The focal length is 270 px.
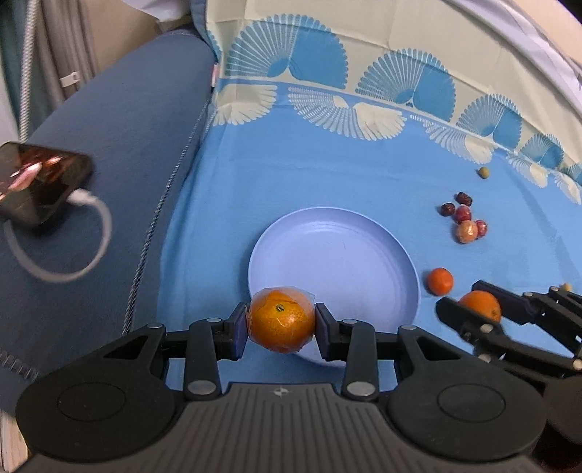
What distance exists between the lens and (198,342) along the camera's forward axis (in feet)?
0.270

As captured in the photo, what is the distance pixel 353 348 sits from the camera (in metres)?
0.080

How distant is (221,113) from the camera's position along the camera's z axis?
0.498 m

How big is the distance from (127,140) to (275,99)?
0.389m

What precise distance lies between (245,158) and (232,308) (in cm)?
25.4

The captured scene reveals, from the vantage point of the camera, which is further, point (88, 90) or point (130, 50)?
point (130, 50)

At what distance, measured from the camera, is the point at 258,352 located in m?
0.256

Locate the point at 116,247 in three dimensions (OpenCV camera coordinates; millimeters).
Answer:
(-147, 3, 207)

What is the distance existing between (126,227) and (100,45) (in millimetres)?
844

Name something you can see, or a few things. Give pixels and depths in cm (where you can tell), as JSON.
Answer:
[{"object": "blue cloth", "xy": [309, 175], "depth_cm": 41.7}, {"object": "small mandarin", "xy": [440, 280], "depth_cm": 30.3}, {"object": "lavender plate", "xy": [335, 255], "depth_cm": 32.7}, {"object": "phone", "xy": [33, 182]}]

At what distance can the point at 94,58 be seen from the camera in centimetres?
56.5

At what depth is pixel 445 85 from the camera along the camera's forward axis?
496mm

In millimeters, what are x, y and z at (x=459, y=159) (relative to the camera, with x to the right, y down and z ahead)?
(400, -191, 500)

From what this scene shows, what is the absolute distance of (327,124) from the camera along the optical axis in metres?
0.507

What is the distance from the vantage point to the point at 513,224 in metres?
0.407

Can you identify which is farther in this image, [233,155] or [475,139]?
[475,139]

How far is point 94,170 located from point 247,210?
0.699 feet

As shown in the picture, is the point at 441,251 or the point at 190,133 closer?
the point at 441,251
